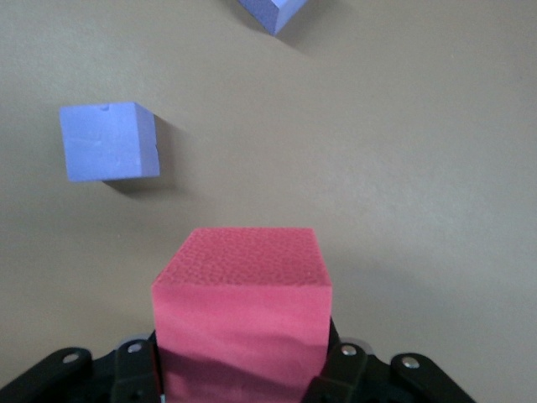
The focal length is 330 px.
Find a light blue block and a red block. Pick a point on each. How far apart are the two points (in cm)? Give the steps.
Light blue block: at (109, 138), depth ~ 25.8 cm
Red block: at (243, 294), depth ~ 11.1 cm
Difference in the image plane ~ 14.6 cm
Depth difference = 25.8 - 11.1 = 14.7 cm
Straight-line distance = sqrt(difference in the image plane**2 + depth difference**2) = sqrt(14.6**2 + 14.7**2) = 20.7 cm
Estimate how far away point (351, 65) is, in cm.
32.4
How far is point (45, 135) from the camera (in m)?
0.308
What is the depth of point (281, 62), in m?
0.318
